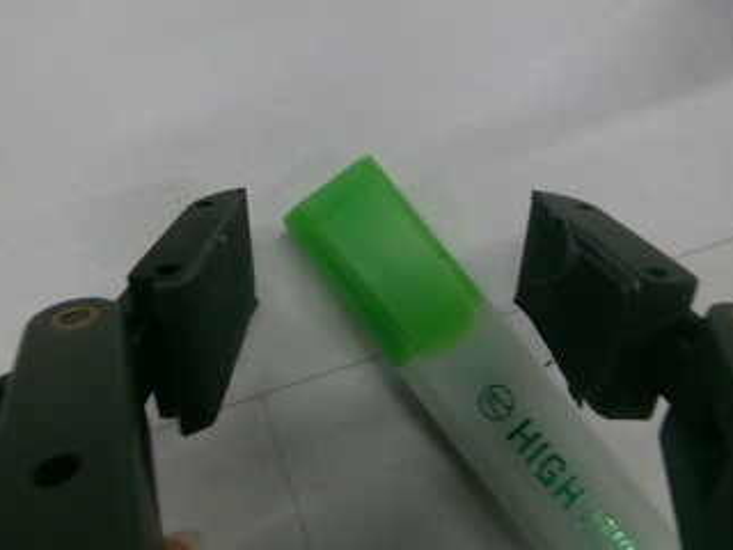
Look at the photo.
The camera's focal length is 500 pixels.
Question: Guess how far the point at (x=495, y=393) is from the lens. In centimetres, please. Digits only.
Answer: 10.0

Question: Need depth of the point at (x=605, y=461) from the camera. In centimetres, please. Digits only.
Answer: 10.1

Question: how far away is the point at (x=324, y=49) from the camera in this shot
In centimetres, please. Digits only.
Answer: 11.9

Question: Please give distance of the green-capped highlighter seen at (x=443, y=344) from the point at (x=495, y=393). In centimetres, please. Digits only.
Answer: 1.4

